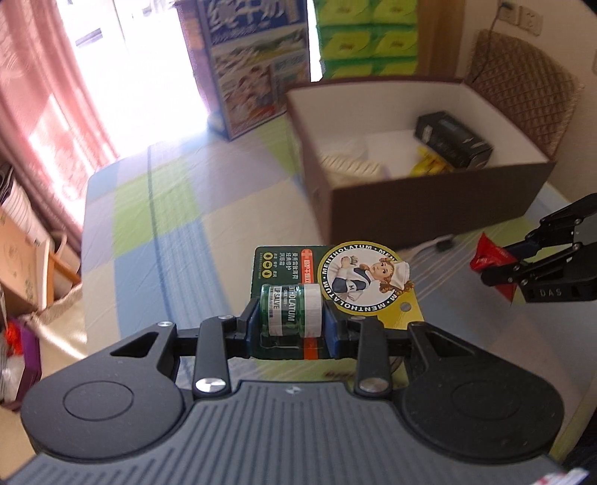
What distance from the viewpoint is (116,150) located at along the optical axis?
3.802 feet

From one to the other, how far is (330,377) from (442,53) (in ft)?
3.500

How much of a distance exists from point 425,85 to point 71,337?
1.017 metres

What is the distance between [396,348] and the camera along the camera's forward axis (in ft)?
0.303

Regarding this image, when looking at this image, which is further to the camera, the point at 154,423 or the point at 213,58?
the point at 213,58

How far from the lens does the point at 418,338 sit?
0.083m

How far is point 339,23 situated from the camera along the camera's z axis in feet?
1.481

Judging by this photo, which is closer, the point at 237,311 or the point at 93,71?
the point at 237,311

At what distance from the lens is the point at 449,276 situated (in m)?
0.297

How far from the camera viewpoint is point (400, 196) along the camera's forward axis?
0.803ft

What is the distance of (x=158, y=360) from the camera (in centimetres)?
6.8

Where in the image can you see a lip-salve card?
(328, 295)

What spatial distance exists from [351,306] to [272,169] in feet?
1.020

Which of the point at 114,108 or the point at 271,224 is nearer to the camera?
the point at 271,224

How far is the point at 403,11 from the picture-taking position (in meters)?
0.439

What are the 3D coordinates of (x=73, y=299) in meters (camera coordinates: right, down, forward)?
(-0.652, 0.183, 0.621)

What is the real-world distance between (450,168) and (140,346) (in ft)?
1.518

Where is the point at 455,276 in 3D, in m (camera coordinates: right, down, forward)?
(0.198, 0.047, 0.295)
